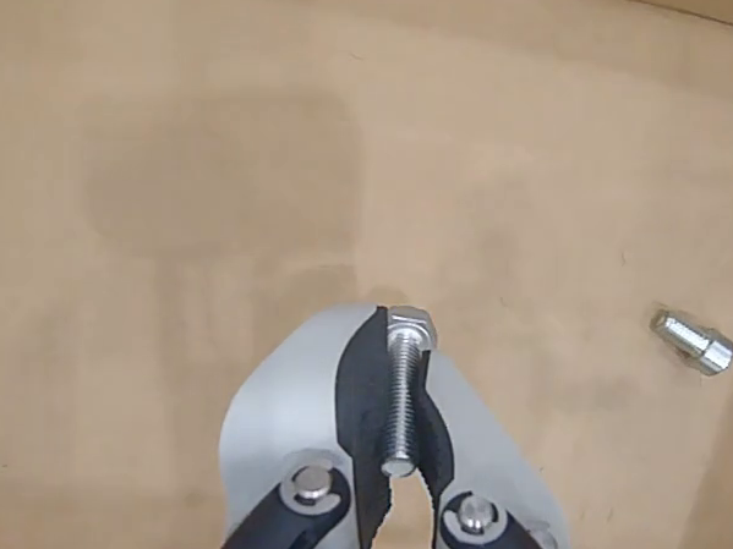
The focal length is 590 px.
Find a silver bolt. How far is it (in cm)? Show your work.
Pixel: (706, 349)
Endpoints: (657, 313), (728, 366)
Span in pixels = √((728 - 657)² + (366 - 313)²) = 89 px
Real span ≈ 2.5 cm
Distance = focal length · real span / span in pixels = 590 · 2.5 / 89 = 16.6 cm
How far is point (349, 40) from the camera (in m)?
0.145
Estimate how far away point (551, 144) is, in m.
0.157
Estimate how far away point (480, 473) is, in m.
0.101
